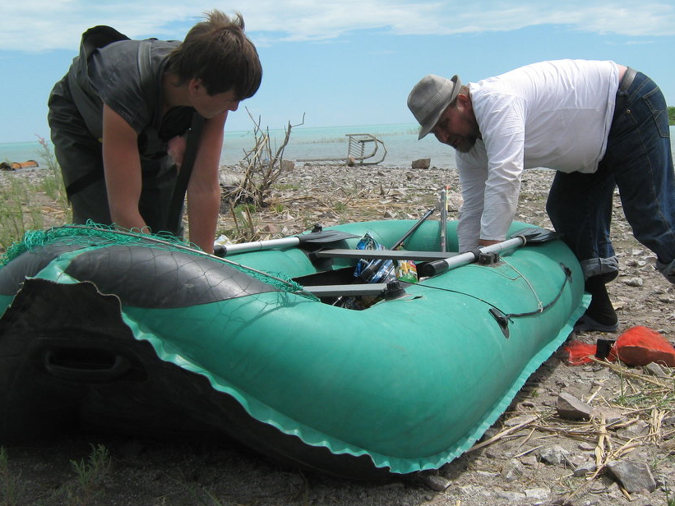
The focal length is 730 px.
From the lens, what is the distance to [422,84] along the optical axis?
3453 mm

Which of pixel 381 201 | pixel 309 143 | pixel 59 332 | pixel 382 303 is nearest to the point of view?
pixel 59 332

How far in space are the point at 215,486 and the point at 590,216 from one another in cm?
266

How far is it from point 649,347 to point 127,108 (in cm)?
254

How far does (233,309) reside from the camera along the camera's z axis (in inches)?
82.0

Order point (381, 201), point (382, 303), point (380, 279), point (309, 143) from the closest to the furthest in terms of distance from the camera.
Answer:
point (382, 303) → point (380, 279) → point (381, 201) → point (309, 143)

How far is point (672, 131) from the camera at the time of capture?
4080 centimetres

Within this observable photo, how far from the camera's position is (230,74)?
2541mm

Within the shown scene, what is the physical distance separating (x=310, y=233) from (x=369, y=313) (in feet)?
5.32

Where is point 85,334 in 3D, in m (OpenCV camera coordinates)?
(-0.68, 0.22, 2.00)

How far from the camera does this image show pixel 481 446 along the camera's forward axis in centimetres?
265

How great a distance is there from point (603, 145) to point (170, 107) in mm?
2137

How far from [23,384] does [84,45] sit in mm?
1381

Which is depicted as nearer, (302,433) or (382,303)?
(302,433)

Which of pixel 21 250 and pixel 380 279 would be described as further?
pixel 380 279

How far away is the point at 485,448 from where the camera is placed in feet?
8.73

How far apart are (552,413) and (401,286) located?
2.66 feet

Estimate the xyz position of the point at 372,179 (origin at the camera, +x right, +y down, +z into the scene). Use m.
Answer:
(0.60, -1.29, 12.71)

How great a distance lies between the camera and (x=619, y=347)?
350 cm

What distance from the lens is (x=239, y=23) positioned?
8.65ft

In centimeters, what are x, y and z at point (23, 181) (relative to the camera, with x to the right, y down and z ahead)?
(-528, -120, 1238)

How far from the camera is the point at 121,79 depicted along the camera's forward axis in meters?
2.65

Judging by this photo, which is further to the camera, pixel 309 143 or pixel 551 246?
pixel 309 143
